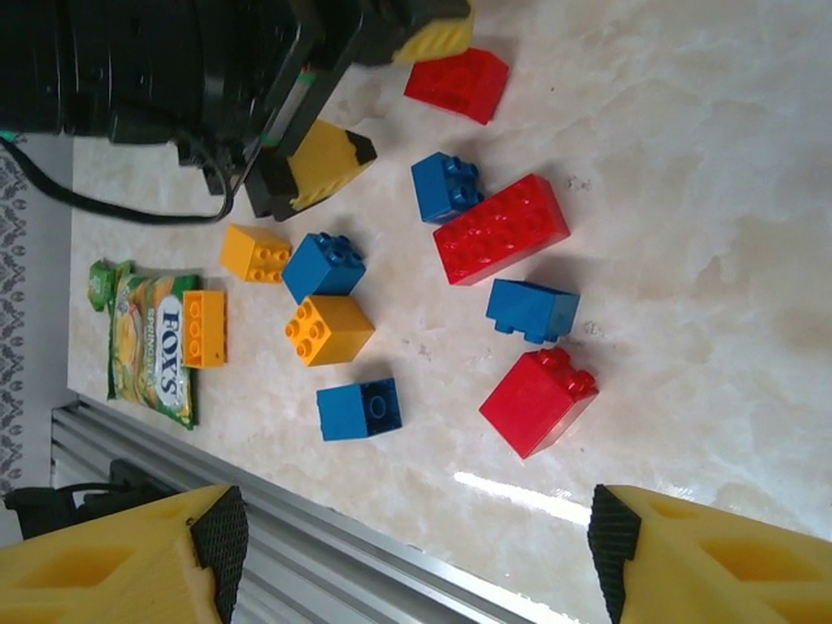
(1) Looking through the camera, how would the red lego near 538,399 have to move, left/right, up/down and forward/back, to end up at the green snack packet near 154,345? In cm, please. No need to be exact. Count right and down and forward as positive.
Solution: [-29, -1, 24]
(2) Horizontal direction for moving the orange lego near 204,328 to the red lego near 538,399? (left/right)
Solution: right
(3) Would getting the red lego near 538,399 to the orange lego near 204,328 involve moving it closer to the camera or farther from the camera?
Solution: farther
